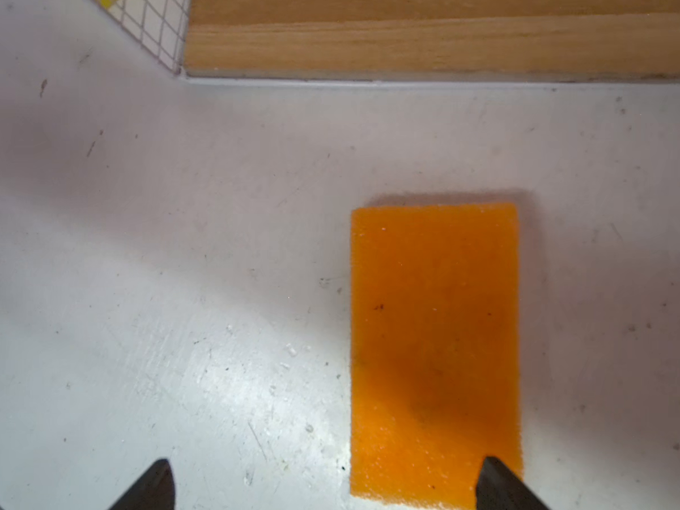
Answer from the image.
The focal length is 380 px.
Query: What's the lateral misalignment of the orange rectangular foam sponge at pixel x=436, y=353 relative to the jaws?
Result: About 5.0 centimeters to the right.
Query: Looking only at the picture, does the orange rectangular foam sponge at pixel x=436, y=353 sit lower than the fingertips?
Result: No.
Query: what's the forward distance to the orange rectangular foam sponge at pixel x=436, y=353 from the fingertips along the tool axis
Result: 6.3 centimeters from the fingertips.
